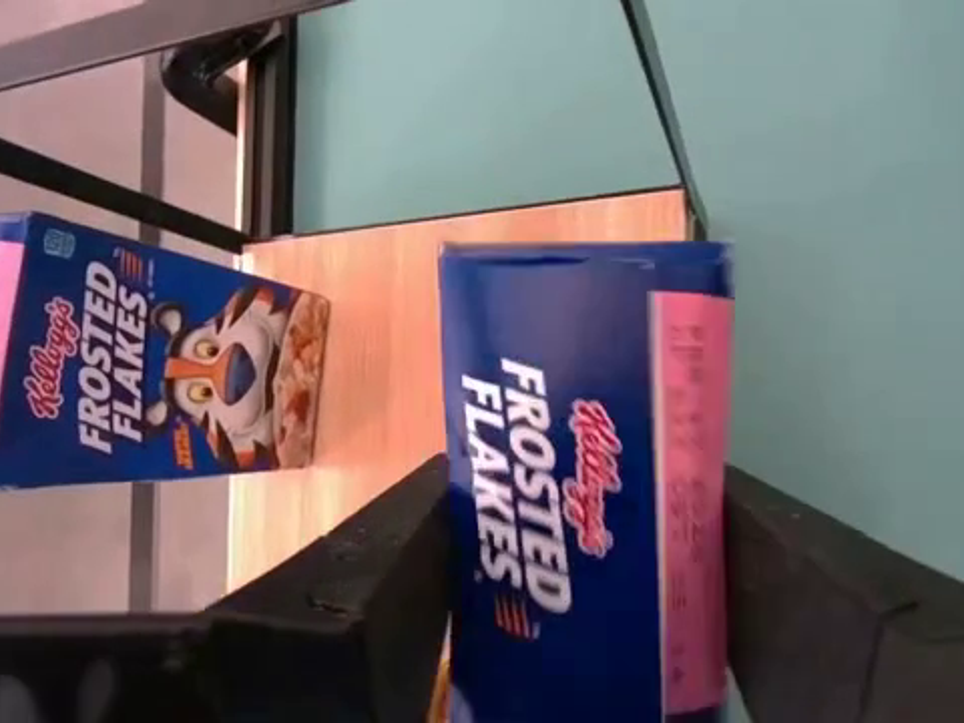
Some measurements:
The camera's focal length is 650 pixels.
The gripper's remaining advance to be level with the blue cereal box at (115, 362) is 81 mm.
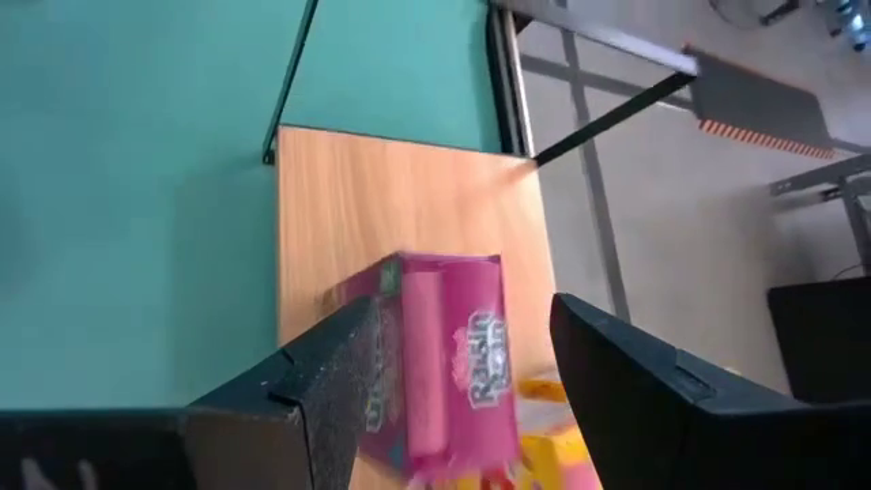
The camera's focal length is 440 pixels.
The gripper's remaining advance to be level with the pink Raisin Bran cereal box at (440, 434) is 7 mm.
